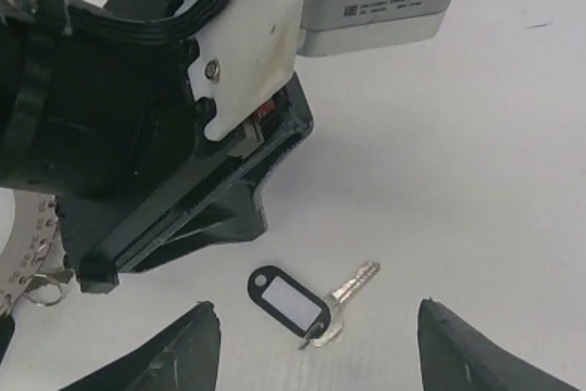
quick check: the silver key seen at (345, 293) to the left of gripper?
A. No B. Yes

A

do the fingertips overshoot the silver key seen at (345, 293) when the gripper goes 14 centimeters forward?
A. Yes B. No

A

